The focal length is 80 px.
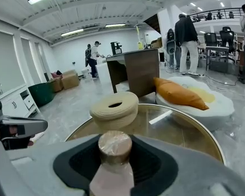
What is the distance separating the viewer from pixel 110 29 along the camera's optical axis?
174.11 inches

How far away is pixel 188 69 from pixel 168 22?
2469 mm

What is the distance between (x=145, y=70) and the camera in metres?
0.944

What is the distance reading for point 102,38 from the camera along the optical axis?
15.168 ft

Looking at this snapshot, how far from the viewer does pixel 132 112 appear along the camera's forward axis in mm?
346

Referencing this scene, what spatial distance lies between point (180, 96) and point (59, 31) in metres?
5.088

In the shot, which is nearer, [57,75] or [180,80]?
[180,80]

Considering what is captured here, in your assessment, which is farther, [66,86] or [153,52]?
[66,86]

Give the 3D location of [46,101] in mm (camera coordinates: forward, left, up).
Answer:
(2025, 2268, -143)

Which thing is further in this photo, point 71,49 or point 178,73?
point 71,49

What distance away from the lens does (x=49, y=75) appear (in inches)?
133.30

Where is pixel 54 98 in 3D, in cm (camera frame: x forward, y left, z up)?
(233.1, 225.0, -3.7)

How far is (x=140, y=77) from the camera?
95.3 cm

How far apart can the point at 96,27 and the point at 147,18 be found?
3052mm

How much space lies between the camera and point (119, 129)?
0.359 m

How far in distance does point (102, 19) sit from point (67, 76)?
331.5 centimetres

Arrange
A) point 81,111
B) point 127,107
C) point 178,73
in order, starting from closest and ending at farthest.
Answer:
point 127,107 → point 81,111 → point 178,73

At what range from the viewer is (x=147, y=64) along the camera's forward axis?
0.926 metres

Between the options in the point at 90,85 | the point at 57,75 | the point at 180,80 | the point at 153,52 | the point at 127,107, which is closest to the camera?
the point at 127,107

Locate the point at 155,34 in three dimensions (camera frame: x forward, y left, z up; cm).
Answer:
(535.8, -263.2, 479.8)

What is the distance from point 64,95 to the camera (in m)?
2.318

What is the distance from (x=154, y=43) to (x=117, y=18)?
241.7 cm

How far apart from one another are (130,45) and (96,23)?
9.286ft
